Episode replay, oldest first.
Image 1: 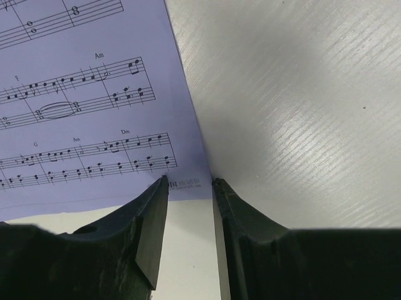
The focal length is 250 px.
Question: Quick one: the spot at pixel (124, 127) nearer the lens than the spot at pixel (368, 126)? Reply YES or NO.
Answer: NO

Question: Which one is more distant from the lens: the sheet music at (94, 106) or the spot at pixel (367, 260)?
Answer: the sheet music at (94, 106)

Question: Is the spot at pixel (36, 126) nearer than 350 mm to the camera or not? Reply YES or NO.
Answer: YES

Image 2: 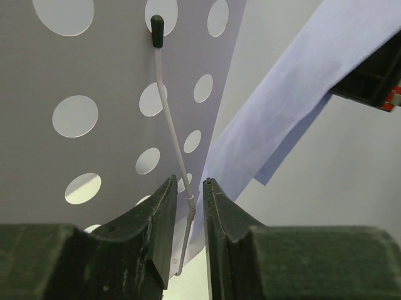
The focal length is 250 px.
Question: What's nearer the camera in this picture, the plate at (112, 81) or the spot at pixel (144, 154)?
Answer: the plate at (112, 81)

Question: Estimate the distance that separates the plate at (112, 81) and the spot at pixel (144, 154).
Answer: 53 mm

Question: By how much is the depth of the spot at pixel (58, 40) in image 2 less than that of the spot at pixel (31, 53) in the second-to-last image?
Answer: 37 mm

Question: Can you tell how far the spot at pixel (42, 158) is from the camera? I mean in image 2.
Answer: 104 mm

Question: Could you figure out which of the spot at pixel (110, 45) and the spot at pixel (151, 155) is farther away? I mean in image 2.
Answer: the spot at pixel (151, 155)

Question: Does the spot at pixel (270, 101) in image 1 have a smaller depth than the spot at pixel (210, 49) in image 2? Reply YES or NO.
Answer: YES

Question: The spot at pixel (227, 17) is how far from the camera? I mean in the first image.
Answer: 102 mm

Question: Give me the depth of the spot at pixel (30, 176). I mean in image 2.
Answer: 103 mm

